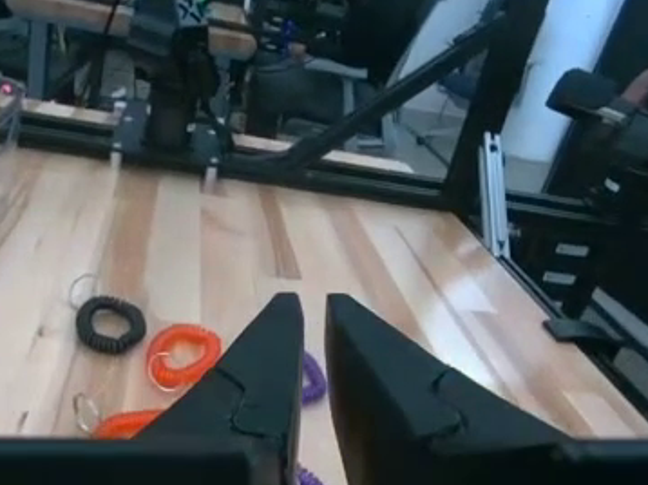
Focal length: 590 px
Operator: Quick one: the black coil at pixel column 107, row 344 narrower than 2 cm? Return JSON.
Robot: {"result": false}
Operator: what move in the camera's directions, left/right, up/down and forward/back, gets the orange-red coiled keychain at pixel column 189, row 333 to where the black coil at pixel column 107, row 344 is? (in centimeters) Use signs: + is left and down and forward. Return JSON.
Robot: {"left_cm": 4.7, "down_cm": 0.2, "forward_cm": -2.7}
